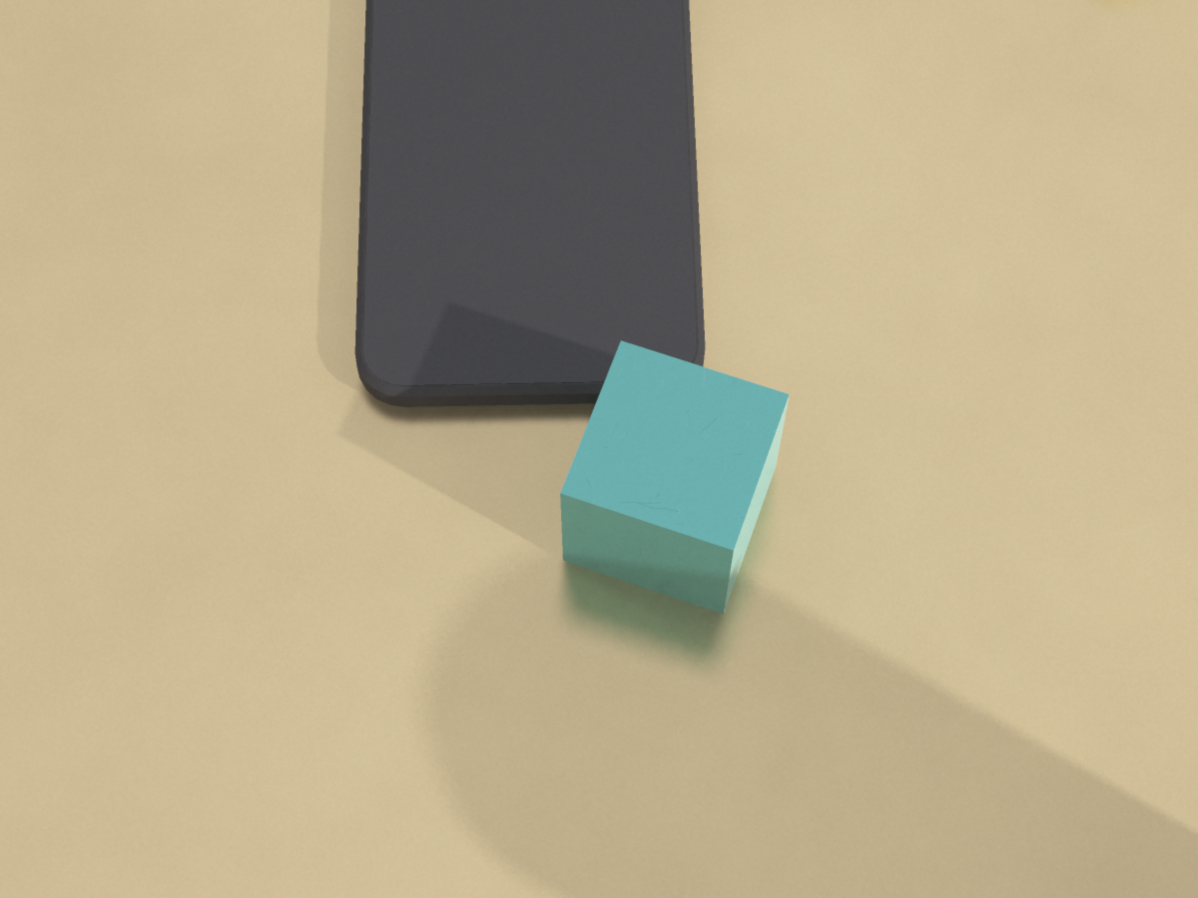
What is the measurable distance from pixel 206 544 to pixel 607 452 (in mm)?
93

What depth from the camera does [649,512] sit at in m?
0.412

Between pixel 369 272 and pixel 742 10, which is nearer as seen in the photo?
pixel 369 272

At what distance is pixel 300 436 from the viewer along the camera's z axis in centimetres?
45.8

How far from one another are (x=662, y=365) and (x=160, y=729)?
0.417ft

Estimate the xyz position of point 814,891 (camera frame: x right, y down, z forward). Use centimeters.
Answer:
(4.3, 8.8, 41.7)

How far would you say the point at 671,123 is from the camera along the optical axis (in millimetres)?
482

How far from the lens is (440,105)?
0.484 m

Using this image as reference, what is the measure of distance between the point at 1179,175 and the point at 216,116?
22.5 centimetres

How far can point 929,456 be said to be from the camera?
1.497ft

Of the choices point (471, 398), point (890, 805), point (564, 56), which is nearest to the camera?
point (890, 805)

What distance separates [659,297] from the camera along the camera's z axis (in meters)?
0.463

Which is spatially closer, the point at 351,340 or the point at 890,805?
the point at 890,805

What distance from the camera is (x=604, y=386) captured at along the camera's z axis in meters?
0.423

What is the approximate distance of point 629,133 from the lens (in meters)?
0.481

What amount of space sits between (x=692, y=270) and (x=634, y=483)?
71 millimetres

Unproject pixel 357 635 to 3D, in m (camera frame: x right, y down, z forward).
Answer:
(-0.050, 0.039, 0.439)

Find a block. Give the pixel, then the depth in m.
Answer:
(671, 476), 0.415 m
